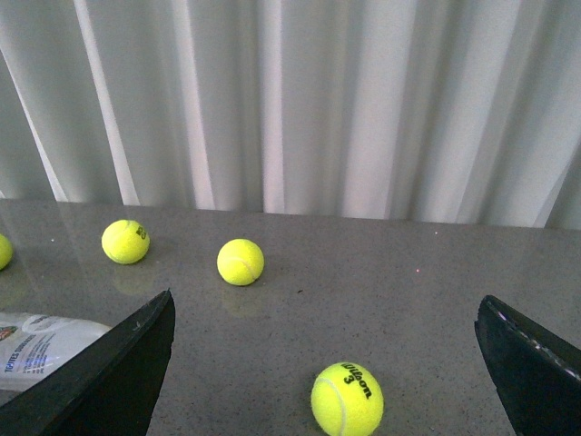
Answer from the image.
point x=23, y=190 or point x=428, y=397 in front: Point x=428, y=397.
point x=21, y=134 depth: 0.685 meters.
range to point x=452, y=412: 0.367 meters.
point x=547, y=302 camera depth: 0.518 meters.
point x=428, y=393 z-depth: 0.386 meters.
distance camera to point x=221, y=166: 0.683 meters.
